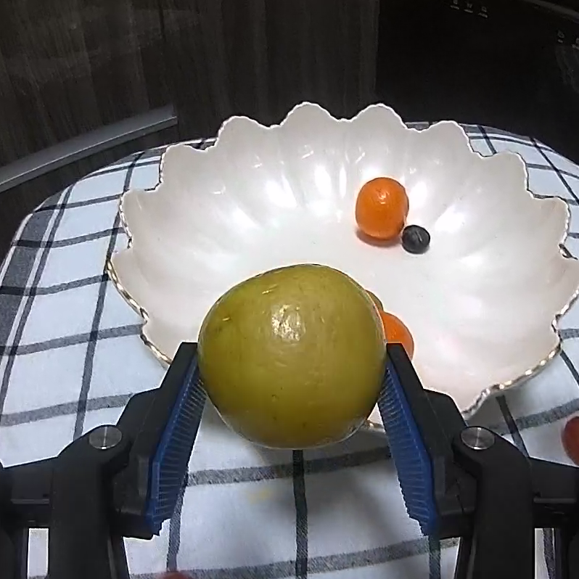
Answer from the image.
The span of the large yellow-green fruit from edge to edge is 4 centimeters.
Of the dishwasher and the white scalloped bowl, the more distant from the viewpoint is the dishwasher.
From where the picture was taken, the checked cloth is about 27 centimeters away.
